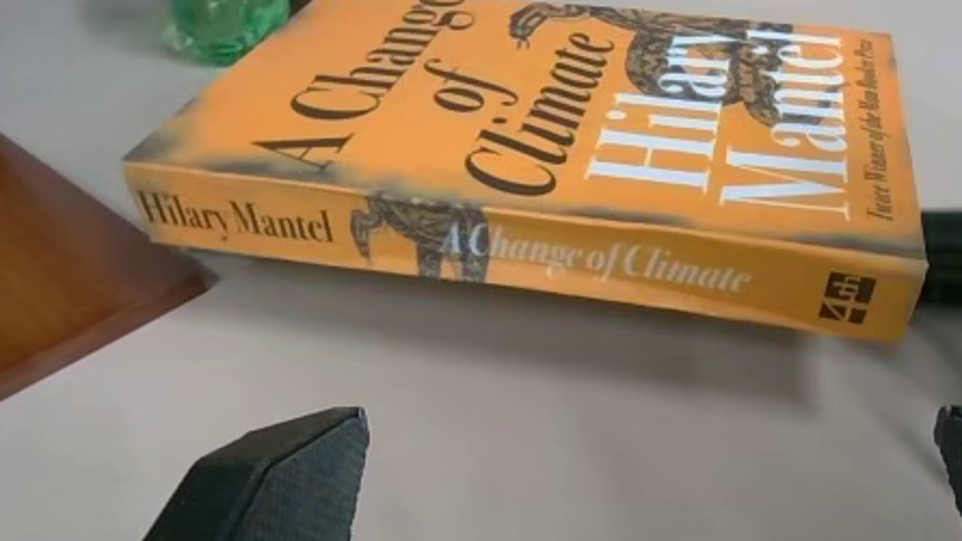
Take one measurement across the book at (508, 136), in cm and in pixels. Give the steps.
Real size ≈ 23.9 cm
Edges: (200, 95), (913, 191)
Size in pixels = √((913 − 200)² + (191 − 95)²) = 719 px
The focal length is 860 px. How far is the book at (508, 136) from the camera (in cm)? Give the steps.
Depth = focal length × real size ÷ size in pixels = 860 × 23.9 ÷ 719 = 28.6 cm
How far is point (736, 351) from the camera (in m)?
0.287
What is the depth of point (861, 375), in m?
0.277
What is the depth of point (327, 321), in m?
0.302
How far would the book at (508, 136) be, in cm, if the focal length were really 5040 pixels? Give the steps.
Depth = focal length × real size ÷ size in pixels = 5040 × 23.9 ÷ 719 = 167.5 cm
